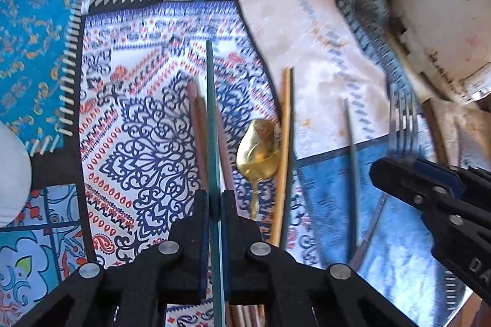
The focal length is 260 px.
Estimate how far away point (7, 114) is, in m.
0.17
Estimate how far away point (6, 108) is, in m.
0.17
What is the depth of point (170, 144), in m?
0.20
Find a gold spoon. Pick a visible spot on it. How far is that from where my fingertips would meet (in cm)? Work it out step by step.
Where the fingertips would meet: pixel (215, 200), depth ≈ 13.1 cm
Gold spoon: pixel (258, 148), depth ≈ 19.0 cm
Ahead = object depth - fingertip depth = 19.0 - 13.1 = 5.9 cm
Right of the fingertips ≈ 3.2 cm
Down from the fingertips ≈ -2.4 cm
Distance = √(ahead² + right² + down²) = √(5.9² + 3.2² + (-2.4)²) = 7.1 cm
